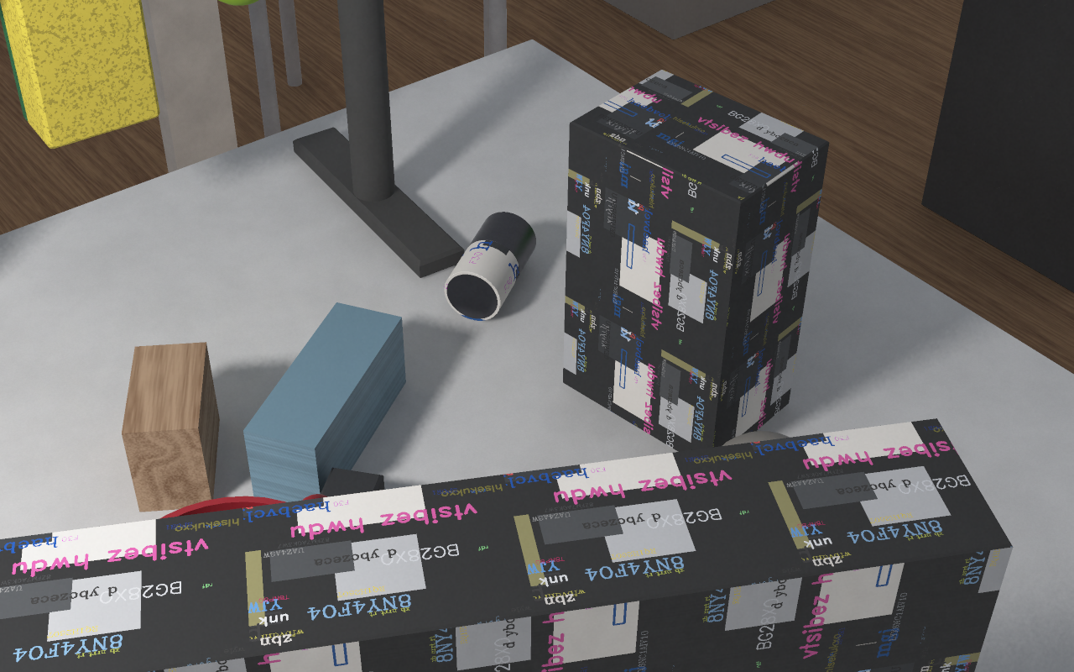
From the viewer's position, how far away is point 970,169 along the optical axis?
2426 millimetres

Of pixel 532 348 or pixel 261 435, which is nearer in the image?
pixel 261 435

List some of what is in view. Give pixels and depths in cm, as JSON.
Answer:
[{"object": "block", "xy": [326, 403], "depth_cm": 69.9}]

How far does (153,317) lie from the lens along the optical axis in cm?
81.9

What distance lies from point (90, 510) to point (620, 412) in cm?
26.4

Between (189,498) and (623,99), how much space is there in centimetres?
27.8

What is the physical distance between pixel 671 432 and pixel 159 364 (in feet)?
0.824

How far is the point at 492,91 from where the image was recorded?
1.014 m

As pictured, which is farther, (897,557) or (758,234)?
(758,234)

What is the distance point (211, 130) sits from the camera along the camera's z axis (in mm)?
2113

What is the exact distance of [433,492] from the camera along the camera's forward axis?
0.443 meters

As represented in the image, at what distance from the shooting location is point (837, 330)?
81.5 centimetres

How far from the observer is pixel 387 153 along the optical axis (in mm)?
872

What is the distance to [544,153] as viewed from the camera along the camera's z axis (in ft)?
3.127

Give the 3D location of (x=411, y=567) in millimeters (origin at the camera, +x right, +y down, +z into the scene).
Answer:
(-36, 66, 420)

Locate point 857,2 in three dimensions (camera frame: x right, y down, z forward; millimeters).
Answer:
(679, -707, 3139)

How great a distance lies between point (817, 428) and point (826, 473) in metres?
0.308

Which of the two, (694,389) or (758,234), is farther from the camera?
(694,389)
